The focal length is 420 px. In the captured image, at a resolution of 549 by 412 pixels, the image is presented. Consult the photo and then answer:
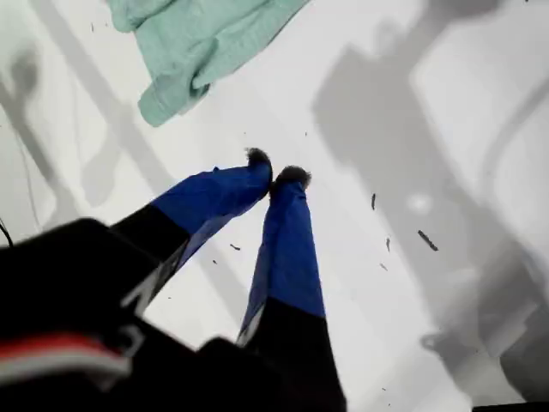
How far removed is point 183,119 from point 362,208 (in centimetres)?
17.0

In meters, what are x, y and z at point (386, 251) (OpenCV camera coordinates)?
(0.080, 0.032, 0.295)

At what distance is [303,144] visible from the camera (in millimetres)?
303

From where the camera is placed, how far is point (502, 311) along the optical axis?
0.266 metres

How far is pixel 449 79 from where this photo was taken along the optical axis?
0.240 metres

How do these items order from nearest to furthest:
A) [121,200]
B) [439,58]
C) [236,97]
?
[439,58] → [236,97] → [121,200]

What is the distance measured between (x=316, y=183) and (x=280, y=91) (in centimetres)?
7.1

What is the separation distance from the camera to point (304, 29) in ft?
0.898

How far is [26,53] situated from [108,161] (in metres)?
0.151

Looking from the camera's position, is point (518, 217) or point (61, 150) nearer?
point (518, 217)

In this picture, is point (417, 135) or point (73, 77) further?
point (73, 77)

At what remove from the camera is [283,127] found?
0.308 meters

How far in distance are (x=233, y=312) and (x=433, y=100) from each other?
0.834 feet

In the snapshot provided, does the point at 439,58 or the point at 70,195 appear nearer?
the point at 439,58

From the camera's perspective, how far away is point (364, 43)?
0.847 ft

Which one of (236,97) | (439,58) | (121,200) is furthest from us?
(121,200)

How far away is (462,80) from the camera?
23.7 cm

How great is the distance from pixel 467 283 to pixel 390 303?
5.6 cm

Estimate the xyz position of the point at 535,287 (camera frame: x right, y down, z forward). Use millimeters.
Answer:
(156, 48, 251)

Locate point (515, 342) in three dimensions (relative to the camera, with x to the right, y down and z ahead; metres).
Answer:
(0.154, 0.086, 0.268)

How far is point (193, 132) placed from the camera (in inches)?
14.05

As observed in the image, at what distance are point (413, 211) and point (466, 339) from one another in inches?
3.71

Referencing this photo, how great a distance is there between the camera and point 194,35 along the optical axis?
321 mm
